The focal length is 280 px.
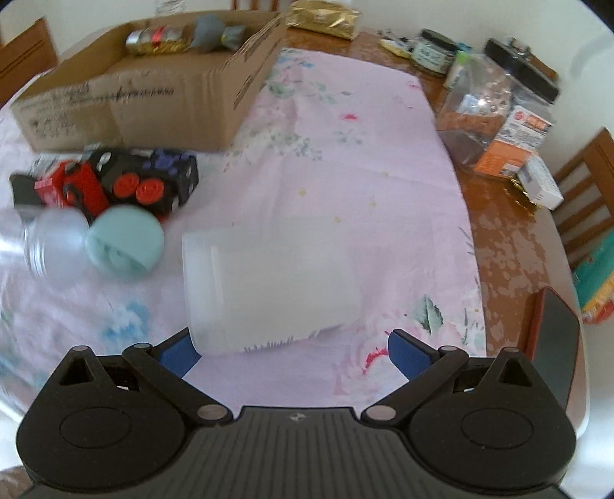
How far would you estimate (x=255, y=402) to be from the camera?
0.139 meters

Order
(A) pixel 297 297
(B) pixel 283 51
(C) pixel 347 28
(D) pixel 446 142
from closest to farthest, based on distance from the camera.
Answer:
(A) pixel 297 297
(D) pixel 446 142
(B) pixel 283 51
(C) pixel 347 28

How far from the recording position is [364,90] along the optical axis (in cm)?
30.2

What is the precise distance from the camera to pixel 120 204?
0.550 feet

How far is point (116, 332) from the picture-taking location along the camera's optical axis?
0.145m

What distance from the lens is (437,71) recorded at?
14.75 inches

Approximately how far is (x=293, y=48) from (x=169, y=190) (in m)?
0.348

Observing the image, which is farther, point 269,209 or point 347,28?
point 347,28

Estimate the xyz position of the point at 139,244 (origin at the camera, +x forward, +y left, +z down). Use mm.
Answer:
(152, 94, -11)

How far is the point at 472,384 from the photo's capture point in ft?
0.252

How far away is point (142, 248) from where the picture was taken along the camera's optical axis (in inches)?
6.00

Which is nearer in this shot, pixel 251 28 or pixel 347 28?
pixel 251 28

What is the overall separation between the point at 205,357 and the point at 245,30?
0.401 metres

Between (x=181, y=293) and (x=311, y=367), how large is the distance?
3.47 inches

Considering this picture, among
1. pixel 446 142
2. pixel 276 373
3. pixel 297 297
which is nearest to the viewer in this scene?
pixel 297 297

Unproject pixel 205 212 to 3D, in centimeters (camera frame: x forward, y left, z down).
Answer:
(19.1, 6.4, -3.6)

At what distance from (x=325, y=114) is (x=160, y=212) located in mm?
191

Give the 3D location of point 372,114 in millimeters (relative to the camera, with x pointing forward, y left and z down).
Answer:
(275, -82, -164)

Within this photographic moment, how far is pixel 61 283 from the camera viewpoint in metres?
0.151

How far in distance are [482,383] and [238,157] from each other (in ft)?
0.726

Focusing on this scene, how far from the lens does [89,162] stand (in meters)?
0.192

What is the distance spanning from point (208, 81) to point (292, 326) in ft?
0.525

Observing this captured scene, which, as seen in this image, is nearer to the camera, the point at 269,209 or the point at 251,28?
the point at 269,209
